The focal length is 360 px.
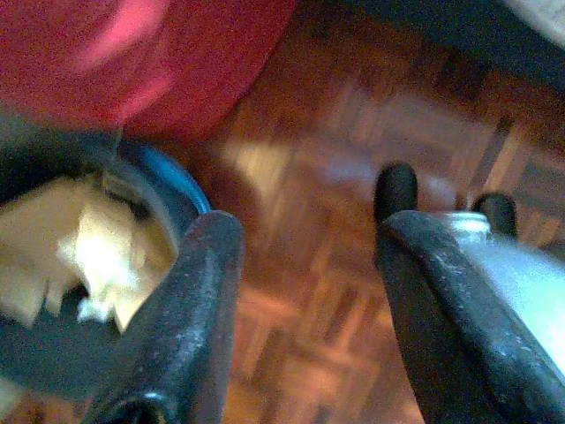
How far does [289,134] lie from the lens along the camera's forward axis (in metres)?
0.627

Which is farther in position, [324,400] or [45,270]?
[324,400]

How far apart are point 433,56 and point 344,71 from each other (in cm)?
14.9

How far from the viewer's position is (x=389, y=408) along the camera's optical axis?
697 millimetres

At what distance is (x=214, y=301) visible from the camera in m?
0.064

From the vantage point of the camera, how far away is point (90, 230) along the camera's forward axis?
1.537ft

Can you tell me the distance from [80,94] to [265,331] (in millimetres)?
536

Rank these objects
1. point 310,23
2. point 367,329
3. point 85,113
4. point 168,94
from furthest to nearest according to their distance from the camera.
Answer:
point 367,329 > point 310,23 > point 168,94 > point 85,113

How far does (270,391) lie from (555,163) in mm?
673

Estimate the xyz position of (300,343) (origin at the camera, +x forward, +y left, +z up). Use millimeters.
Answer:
(688, -36, -253)

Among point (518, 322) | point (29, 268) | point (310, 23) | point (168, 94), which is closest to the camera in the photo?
point (518, 322)

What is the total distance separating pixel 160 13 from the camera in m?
0.296

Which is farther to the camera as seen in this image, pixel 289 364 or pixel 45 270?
pixel 289 364

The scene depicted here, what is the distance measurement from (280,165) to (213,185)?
0.129m

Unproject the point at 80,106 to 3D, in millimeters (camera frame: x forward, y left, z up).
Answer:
(306, 174, 92)

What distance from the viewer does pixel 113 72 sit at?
292 millimetres

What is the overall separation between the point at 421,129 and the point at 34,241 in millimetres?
607

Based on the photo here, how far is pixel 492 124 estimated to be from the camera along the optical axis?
1.962 feet

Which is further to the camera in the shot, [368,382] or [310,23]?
[368,382]

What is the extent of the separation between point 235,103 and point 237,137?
0.058 m

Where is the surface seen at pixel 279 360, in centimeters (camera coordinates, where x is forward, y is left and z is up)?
(69.9, 0.5, -29.2)

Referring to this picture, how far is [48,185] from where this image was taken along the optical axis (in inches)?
17.55

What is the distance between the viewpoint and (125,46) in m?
0.278
